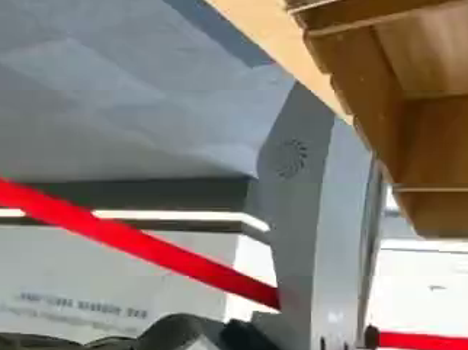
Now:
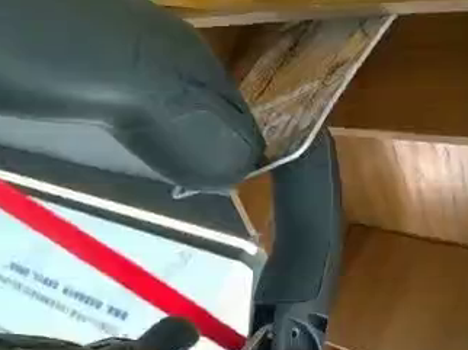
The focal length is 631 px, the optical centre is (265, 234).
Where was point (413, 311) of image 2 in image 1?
[467, 150]
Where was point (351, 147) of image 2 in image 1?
[393, 38]
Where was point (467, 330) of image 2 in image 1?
out of view
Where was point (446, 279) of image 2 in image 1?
out of view
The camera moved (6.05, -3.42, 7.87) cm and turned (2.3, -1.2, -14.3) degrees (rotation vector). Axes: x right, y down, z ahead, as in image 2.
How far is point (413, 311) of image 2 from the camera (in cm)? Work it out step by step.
In image 1: (467, 150)
Lens distortion: small
Corrected for the turn = (467, 150) rotated by (-2.3, 1.2, 14.3) degrees = (492, 229)
Shift in y = 229 - 311 = -82 px
Pixels from centre = 229 - 234 = -5 px
Depth = (focal length · move down - pixels from centre · move ahead) / shift = (631 · (-3.42) - (-5) · 7.87) / (-82) = (-2158.02 - (-39.35)) / (-82) = -2118.67 / (-82) = 25.8 cm
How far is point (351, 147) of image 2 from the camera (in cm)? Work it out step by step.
In image 1: (393, 38)
Lens distortion: small
Corrected for the turn = (393, 38) rotated by (-2.3, 1.2, 14.3) degrees = (446, 103)
Shift in x = 446 - 351 = 95 px
Pixels from centre = 446 - 265 = 181 px
Depth = (focal length · move right - pixels from centre · move ahead) / shift = (631 · 6.05 - 181 · 7.87) / 95 = (3817.55 - 1424.47) / 95 = 2393.08 / 95 = 25.2 cm
